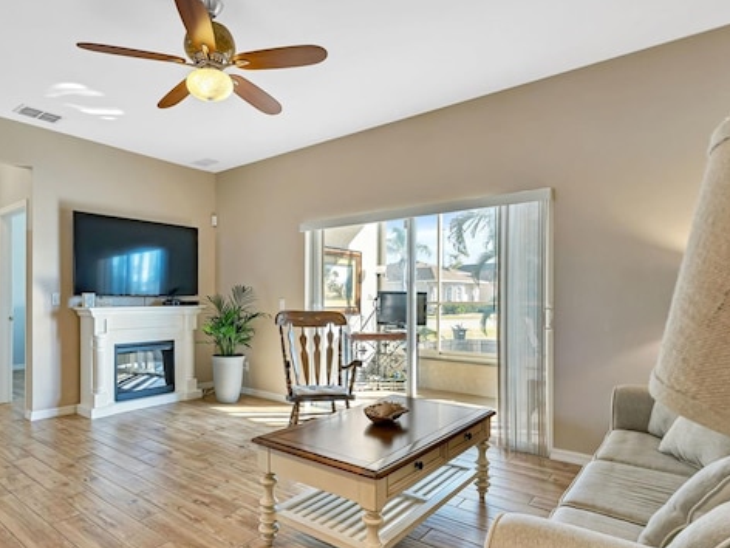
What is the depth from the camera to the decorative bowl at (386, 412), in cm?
247.1
